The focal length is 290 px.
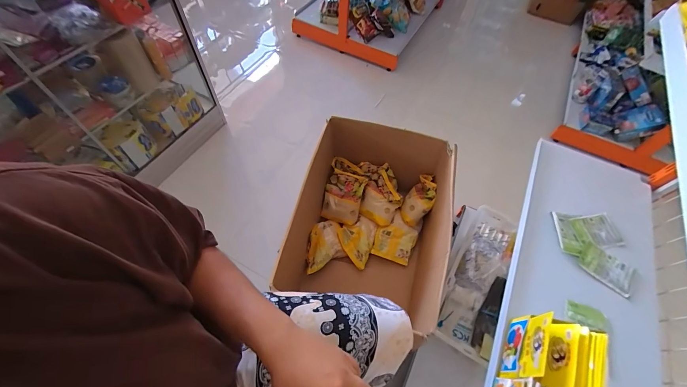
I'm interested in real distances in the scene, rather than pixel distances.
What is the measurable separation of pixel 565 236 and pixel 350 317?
528 millimetres

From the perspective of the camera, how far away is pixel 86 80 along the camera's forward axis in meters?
1.083

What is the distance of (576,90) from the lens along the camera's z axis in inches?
62.46

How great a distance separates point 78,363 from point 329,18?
2.064m

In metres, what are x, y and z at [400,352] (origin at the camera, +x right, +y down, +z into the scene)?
(0.099, 0.278, 0.510)

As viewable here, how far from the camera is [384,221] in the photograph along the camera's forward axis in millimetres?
1109

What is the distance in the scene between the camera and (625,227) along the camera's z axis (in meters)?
0.683

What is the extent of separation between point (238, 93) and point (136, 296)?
8.478ft

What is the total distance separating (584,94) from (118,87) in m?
2.184

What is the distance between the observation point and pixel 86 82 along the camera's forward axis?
3.564ft

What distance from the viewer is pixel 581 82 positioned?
1656mm

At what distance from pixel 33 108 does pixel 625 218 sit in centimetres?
183.9

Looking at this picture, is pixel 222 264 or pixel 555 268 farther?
pixel 555 268

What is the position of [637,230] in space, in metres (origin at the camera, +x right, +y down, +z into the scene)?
(0.688, 0.085, 0.681)

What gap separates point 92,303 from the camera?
19.1 cm

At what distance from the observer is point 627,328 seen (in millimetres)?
573

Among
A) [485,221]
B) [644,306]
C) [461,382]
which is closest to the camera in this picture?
[644,306]

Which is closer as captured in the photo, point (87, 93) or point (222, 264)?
point (222, 264)

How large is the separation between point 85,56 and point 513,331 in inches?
62.47

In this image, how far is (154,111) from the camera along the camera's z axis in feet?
4.099

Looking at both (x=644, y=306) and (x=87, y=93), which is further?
(x=87, y=93)

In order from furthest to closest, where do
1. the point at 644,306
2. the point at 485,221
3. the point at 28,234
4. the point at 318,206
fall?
1. the point at 318,206
2. the point at 485,221
3. the point at 644,306
4. the point at 28,234

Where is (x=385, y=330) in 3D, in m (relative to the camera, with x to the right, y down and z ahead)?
(0.073, 0.238, 0.507)
